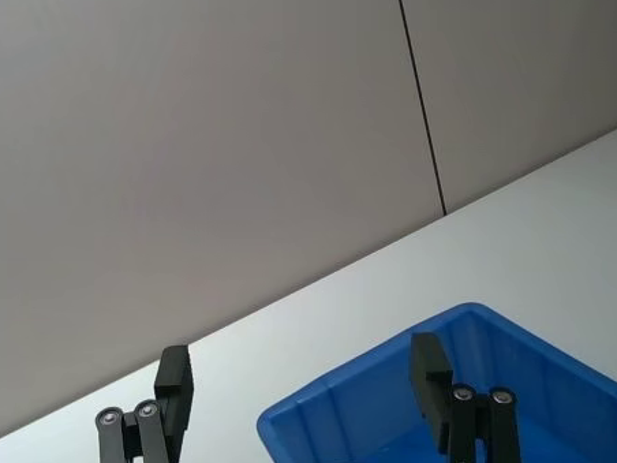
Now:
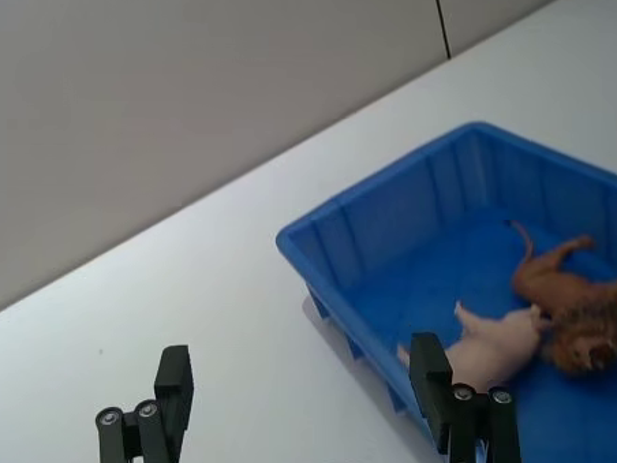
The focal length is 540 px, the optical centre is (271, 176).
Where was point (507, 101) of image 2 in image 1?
[503, 269]
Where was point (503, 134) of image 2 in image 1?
[501, 321]
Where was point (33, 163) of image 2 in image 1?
[10, 301]
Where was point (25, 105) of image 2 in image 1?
[11, 242]
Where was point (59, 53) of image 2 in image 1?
[53, 193]
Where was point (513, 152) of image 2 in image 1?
[513, 343]
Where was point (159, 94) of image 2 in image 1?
[149, 238]
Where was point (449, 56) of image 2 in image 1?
[445, 212]
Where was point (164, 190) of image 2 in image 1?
[144, 336]
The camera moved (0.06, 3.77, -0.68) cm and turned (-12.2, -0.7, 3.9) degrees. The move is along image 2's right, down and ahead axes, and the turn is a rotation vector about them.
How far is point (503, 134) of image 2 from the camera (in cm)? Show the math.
Match in image 1: (501, 321)
Lens distortion: small
With the camera's turn undone = (501, 321) rotated by (12.2, 0.7, -3.9) degrees = (507, 188)
Shift in y = 188 - 134 = 54 px
Pixels from centre = 188 - 176 = 12 px
Depth = (focal length · move down - pixels from centre · move ahead) / shift = (540 · 3.77 - 12 · (-0.68)) / 54 = (2035.8 - (-8.16)) / 54 = 2043.96 / 54 = 37.9 cm
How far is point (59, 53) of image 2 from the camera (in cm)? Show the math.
Match in image 1: (53, 193)
Lens distortion: small
With the camera's turn undone = (53, 193) rotated by (12.2, 0.7, -3.9) degrees = (56, 92)
Shift in y = 92 - 53 = 39 px
Pixels from centre = 92 - 176 = -84 px
Depth = (focal length · move down - pixels from centre · move ahead) / shift = (540 · 3.77 - (-84) · (-0.68)) / 39 = (2035.8 - 57.12) / 39 = 1978.68 / 39 = 50.7 cm
